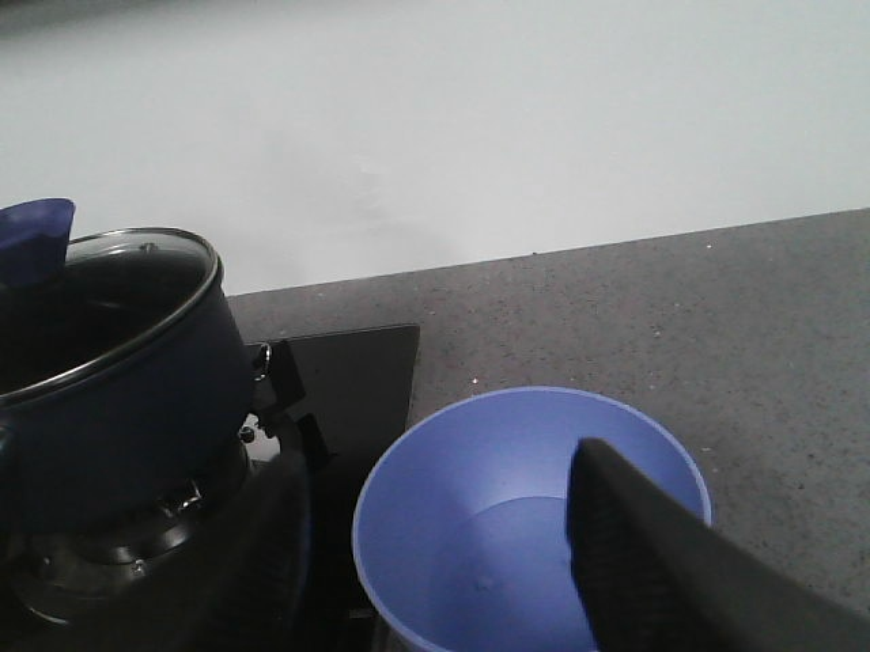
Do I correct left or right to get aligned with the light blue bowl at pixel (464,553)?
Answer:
right
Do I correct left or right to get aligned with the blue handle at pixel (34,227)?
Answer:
left
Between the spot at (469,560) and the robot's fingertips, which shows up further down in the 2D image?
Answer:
the spot at (469,560)
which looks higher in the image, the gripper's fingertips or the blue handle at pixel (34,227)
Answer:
the blue handle at pixel (34,227)
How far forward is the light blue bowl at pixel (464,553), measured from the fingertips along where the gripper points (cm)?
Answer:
18.0
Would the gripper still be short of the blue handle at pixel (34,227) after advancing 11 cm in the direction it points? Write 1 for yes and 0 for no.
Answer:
1
